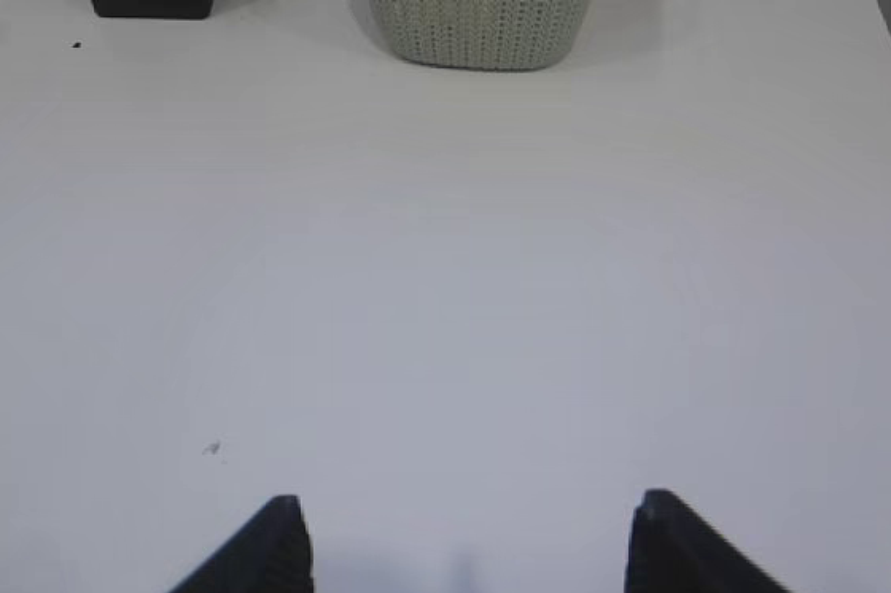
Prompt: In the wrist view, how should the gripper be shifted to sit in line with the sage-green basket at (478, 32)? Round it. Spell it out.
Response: right by one inch, up by two inches

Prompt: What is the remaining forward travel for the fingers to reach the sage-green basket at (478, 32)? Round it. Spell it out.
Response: sixteen inches

